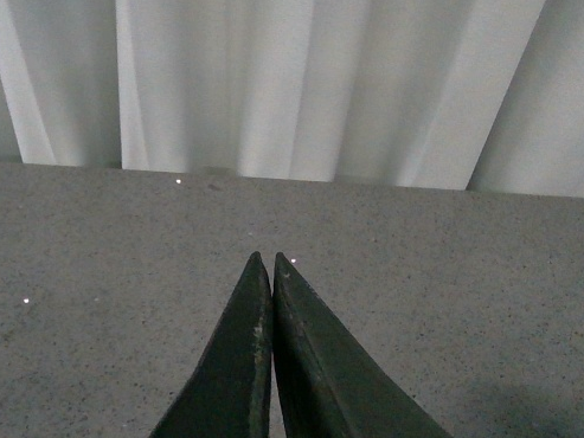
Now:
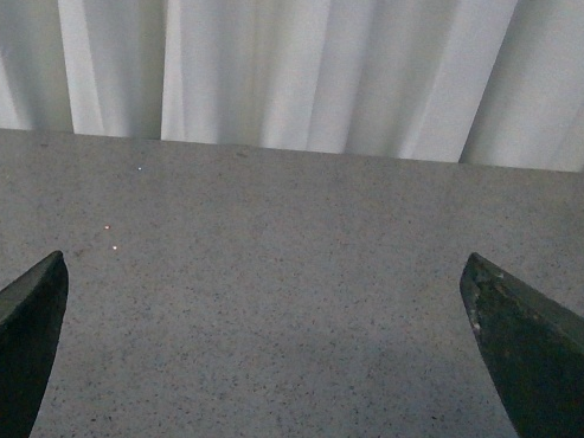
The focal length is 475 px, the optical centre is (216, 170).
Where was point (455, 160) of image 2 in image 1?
[462, 188]
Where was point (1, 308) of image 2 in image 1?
on the gripper
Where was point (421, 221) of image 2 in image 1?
[424, 276]
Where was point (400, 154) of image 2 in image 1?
[399, 182]
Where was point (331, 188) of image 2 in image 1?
[317, 231]
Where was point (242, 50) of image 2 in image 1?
[210, 67]
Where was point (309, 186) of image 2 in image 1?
[292, 228]
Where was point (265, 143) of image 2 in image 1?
[243, 172]
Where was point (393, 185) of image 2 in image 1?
[391, 224]
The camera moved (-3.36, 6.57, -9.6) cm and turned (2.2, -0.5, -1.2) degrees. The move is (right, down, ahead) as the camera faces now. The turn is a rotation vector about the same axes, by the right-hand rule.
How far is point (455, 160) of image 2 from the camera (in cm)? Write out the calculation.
Same point in image 1: (462, 188)
Lens distortion: small
Corrected for the turn = (462, 188) rotated by (-2.2, 0.5, 1.2) degrees = (467, 212)
Disparity in y = 212 - 160 = 52 px
Pixels from centre = 212 - 170 = 42 px
Depth = (focal length * move down - pixels from centre * move ahead) / disparity = (475 * 6.57 - 42 * (-9.6)) / 52 = (3120.75 - (-403.2)) / 52 = 3523.95 / 52 = 67.8 cm
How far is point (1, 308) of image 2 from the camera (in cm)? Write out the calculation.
Same point in image 1: it moves with the camera, so can't triangulate
Depth: about 7.9 cm
